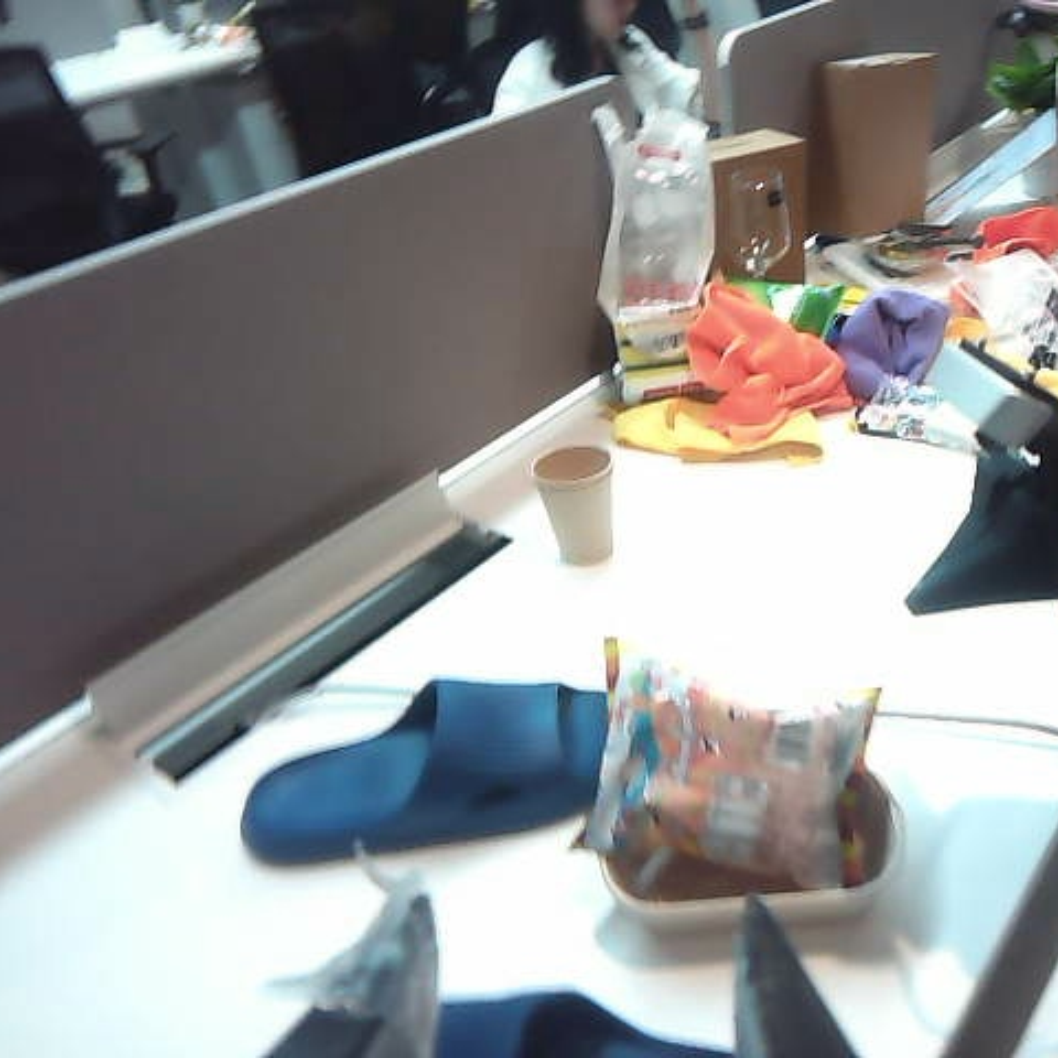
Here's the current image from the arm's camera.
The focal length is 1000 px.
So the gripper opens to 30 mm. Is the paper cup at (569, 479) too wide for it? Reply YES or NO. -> YES
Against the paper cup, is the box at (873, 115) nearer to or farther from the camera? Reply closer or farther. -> farther
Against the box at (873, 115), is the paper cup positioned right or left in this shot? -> left
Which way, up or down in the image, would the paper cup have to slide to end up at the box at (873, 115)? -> up
